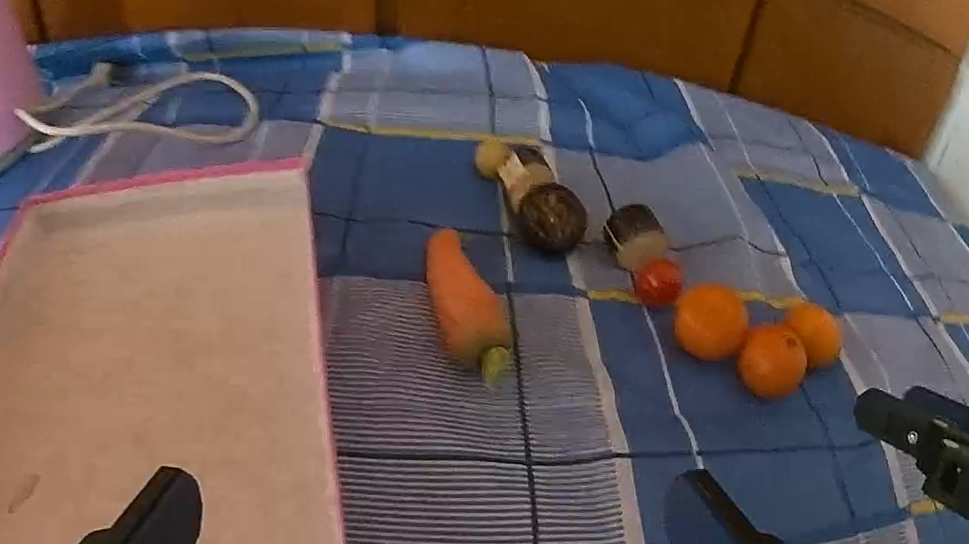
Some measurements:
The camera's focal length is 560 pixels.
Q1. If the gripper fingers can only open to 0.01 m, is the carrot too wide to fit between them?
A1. Yes.

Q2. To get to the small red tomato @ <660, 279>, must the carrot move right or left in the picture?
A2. Right.

